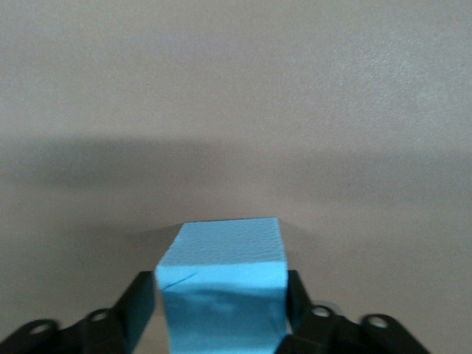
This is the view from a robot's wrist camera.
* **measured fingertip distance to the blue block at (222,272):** 0.046 m
